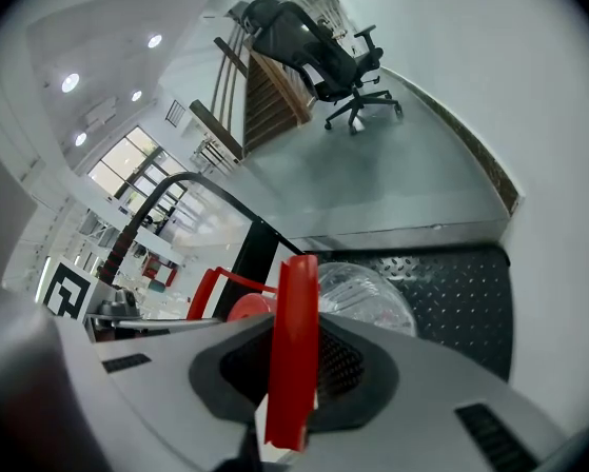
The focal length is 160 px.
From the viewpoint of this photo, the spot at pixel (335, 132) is 1.21 metres away.
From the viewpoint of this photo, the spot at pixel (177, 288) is 2.04 metres away.
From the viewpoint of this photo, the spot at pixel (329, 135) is 1.24 metres away.
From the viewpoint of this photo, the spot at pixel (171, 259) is 2.44 metres away.
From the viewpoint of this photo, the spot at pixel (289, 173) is 1.25 metres away.
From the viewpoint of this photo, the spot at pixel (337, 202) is 0.75 metres away.
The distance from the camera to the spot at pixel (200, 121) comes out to 2.10 metres.
